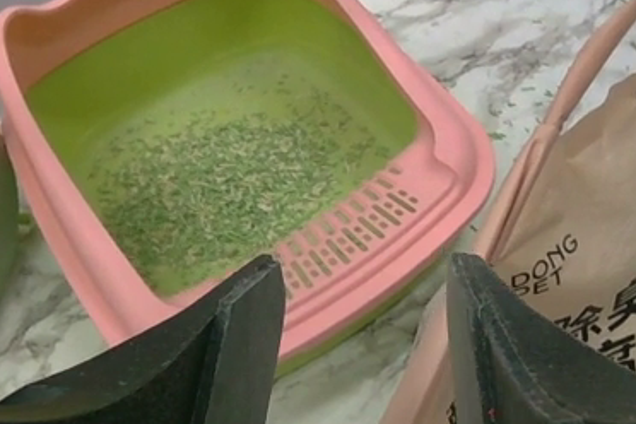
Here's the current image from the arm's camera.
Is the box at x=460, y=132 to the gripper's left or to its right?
right
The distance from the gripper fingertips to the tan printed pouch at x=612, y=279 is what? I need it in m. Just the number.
0.130
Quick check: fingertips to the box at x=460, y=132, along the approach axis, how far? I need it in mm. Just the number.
234
